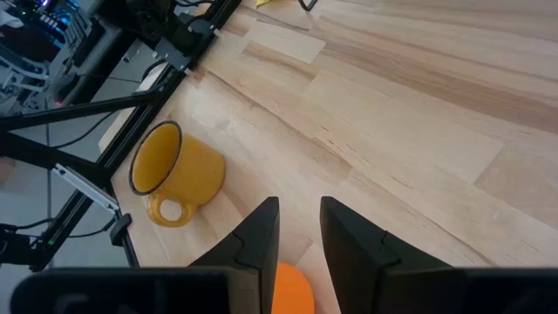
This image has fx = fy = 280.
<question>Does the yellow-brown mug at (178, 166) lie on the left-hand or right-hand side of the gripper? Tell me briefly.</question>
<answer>Left, as far as I can tell.</answer>
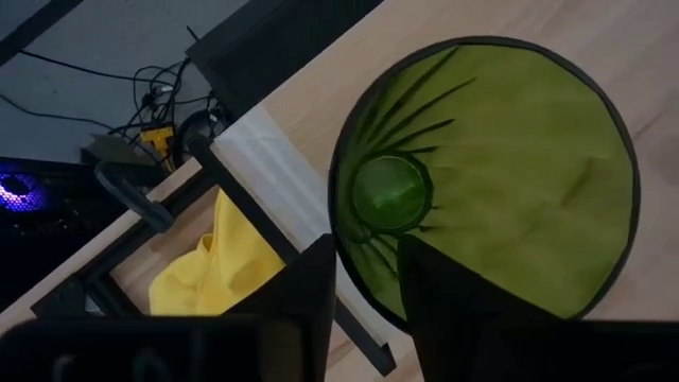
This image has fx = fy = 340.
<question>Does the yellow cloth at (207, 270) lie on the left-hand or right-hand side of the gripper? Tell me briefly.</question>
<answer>Left, as far as I can tell.</answer>
